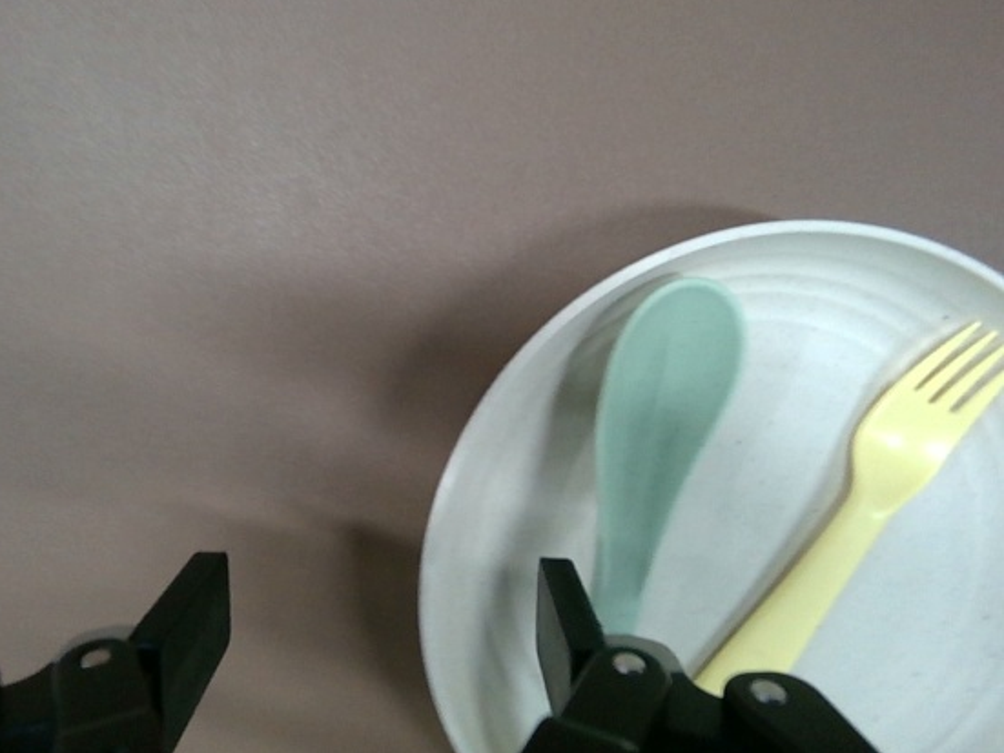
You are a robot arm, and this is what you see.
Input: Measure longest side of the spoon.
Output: Around 3.2 inches long.
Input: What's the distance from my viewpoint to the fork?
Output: The depth is 8.1 inches.
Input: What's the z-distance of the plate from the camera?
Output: Estimated at 8.1 inches.
